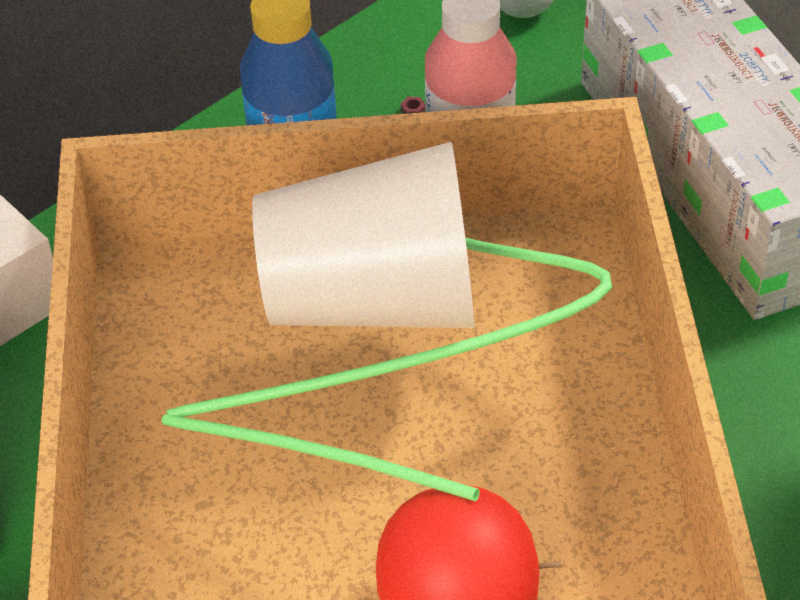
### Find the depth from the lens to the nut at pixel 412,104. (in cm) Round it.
102 centimeters

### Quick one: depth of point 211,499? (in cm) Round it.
83 centimeters

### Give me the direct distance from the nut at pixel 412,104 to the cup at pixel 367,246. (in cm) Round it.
25 centimeters

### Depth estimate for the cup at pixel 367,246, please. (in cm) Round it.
78 centimeters

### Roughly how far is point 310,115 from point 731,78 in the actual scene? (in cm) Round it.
22 centimeters

